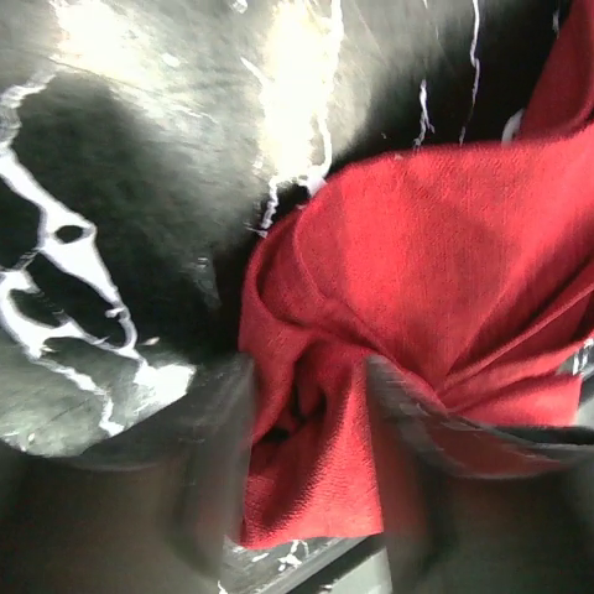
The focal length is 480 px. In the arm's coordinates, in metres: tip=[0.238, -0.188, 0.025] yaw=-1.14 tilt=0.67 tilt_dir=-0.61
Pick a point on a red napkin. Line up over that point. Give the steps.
Red napkin: at (462, 262)
Where the gripper would land: (307, 364)
Gap right in the picture ≈ 0.069 m
Gap up in the picture ≈ 0.016 m
Picture right, in the arm's axes = (cos(yaw), sin(yaw)) = (cos(-1.14), sin(-1.14)) = (0.418, -0.909)
Picture up, in the arm's axes = (-sin(yaw), cos(yaw)) = (0.909, 0.418)
Move = gap right · picture right + gap up · picture up = 0.069 · (0.418, -0.909) + 0.016 · (0.909, 0.418) = (0.043, -0.056) m
New position = tip + move = (0.238, -0.188) + (0.043, -0.056) = (0.281, -0.244) m
Length of the move = √(0.043² + (-0.056)²) = 0.071 m
Lined up to begin with (within 0.02 m)? 0.071 ≥ 0.02, so no
